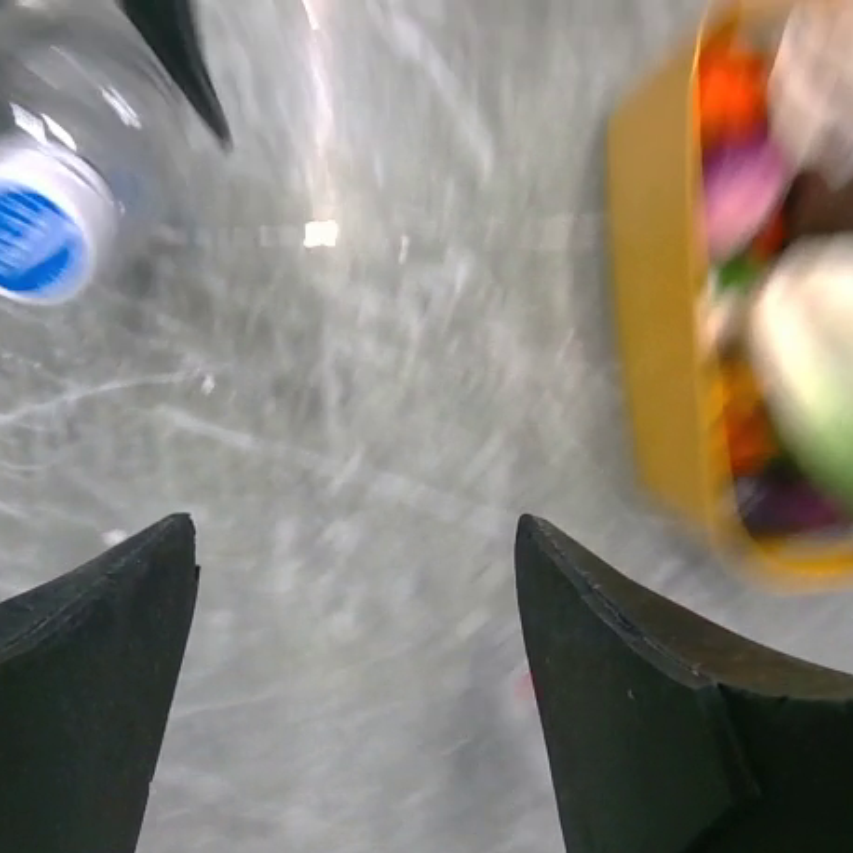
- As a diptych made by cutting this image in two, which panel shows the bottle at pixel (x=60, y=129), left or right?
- left
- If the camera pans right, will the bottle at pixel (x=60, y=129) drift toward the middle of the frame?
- no
